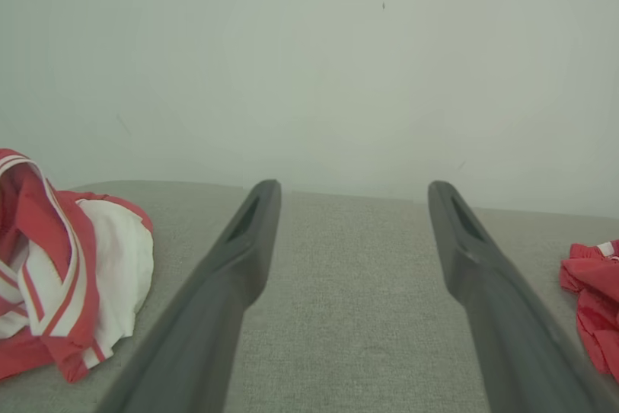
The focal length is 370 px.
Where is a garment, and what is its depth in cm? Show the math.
Pixel: (10, 269)
Edges: (3, 149), (3, 378)
Size in pixels = 378 − 149 = 229 px
True size ≈ 13.9 cm
Depth = focal length × true size ÷ size in pixels = 370 × 13.9 ÷ 229 = 22.5 cm
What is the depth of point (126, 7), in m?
0.54
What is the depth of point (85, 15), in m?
0.55
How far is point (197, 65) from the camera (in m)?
0.58
